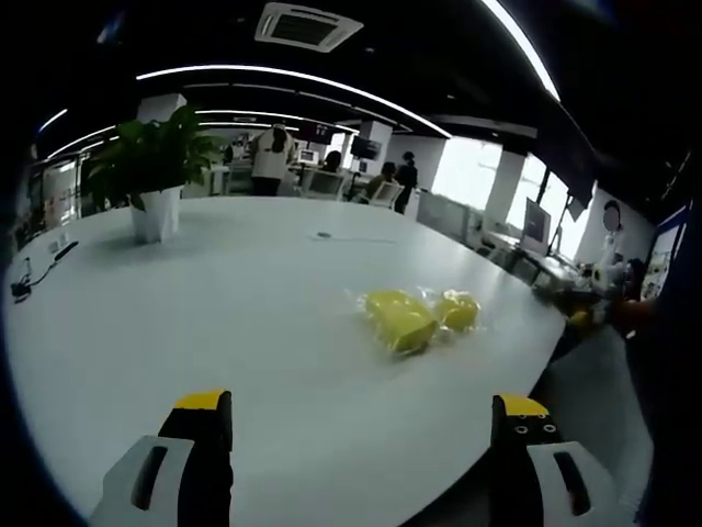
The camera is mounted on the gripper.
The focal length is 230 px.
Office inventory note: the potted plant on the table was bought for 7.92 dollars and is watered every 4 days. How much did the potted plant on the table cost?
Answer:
7.92 dollars
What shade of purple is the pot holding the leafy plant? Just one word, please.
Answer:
White
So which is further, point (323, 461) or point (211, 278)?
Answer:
point (211, 278)
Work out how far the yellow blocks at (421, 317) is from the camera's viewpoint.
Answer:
approx. 0.305m
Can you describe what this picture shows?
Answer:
A gripper's two jaws with yellow tips reach over a white table holding two yellow items in clear wrapping and a potted plant, with people and desks in an office behind.
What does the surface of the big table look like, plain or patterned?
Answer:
The tabletop is plain white with no pattern.
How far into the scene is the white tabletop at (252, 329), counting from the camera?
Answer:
approx. 0.264m
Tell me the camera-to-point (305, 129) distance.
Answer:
approx. 2.657m
